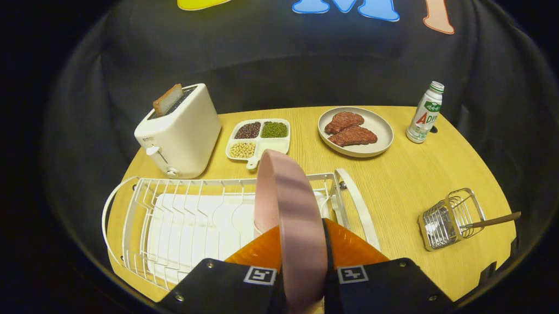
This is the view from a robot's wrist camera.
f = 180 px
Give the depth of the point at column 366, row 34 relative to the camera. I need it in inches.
The estimated depth of the point at column 366, row 34 from the camera is 15.5 in.

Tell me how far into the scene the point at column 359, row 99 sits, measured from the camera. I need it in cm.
The point at column 359, row 99 appears at a camera distance of 58.3 cm.

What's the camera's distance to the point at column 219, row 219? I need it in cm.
From where the picture was taken, the point at column 219, row 219 is about 30.1 cm away.

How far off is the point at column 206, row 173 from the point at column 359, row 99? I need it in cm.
The point at column 359, row 99 and the point at column 206, row 173 are 57.6 cm apart.

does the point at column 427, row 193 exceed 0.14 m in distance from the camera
yes

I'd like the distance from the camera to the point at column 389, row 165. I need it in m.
The distance from the camera to the point at column 389, row 165 is 0.345 m.

